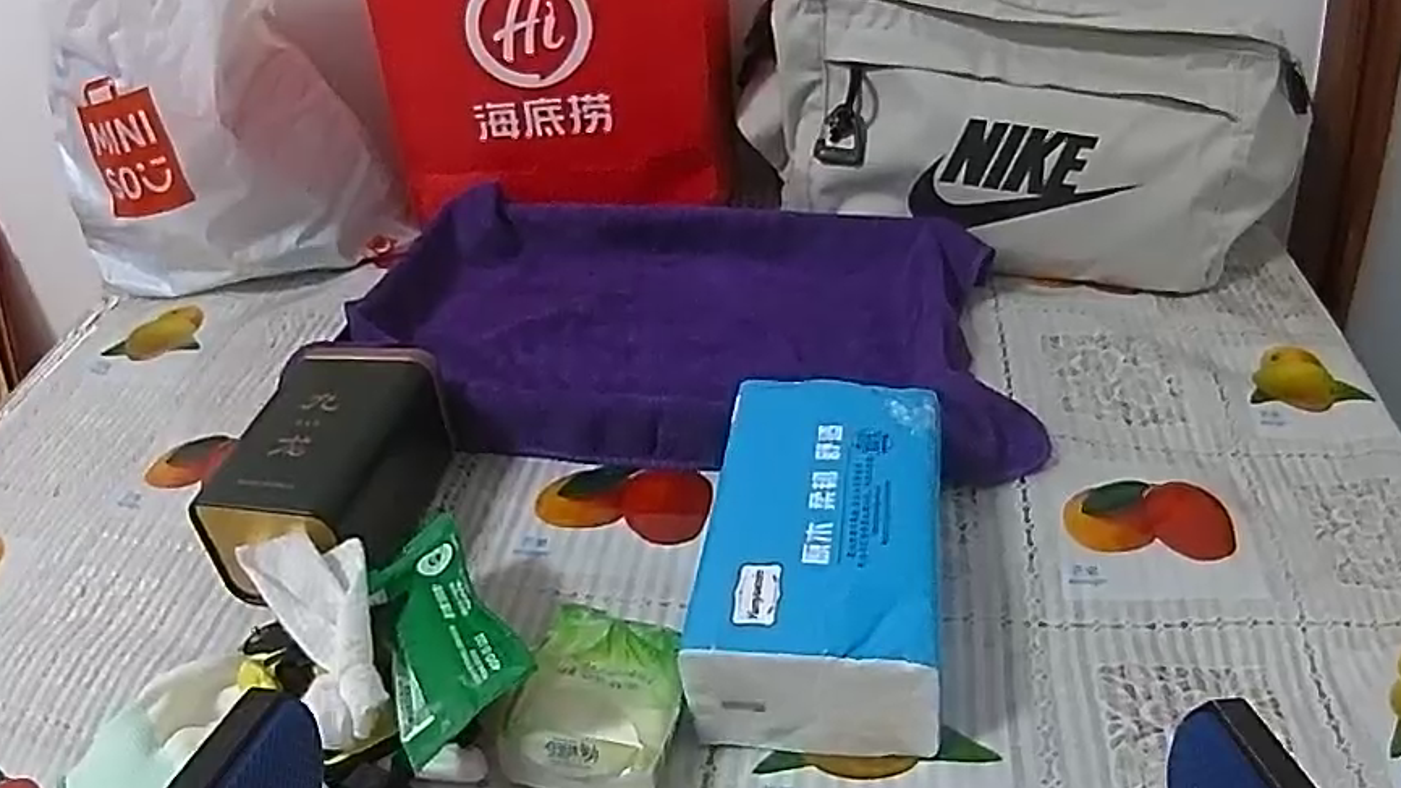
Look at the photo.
A gripper closing on the blue tissue pack seen at (811, 631) needs an opening of about 8.6 cm.
From the white plastic bag seen at (209, 149) to the blue tissue pack seen at (811, 631) it is 50.9 cm.
Depth-wise, of the blue tissue pack seen at (811, 631) and the white plastic bag seen at (209, 149), the nearer is the blue tissue pack.
